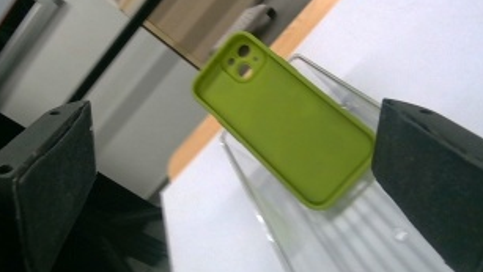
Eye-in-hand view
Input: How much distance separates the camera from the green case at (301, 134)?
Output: The green case at (301, 134) has a depth from the camera of 27.4 cm.
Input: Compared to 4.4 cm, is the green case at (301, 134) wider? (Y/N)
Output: Y
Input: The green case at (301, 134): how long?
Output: Lengthwise, the green case at (301, 134) comes in at around 15.2 cm.
